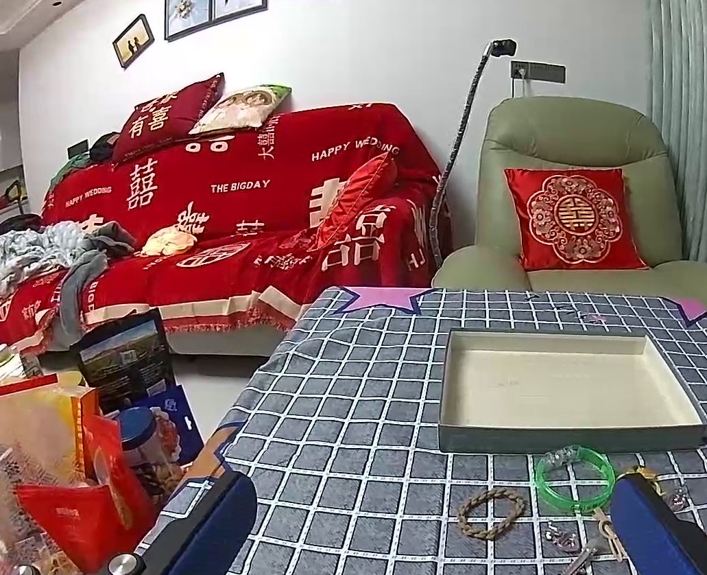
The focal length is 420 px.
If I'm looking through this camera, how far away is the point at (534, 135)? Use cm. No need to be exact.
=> 137cm
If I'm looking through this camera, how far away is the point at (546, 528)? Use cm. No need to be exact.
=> 28cm
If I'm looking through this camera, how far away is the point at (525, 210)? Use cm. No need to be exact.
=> 125cm
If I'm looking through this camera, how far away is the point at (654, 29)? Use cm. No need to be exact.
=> 130cm
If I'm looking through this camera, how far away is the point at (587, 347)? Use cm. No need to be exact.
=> 51cm
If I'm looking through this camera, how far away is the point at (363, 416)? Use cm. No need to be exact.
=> 46cm
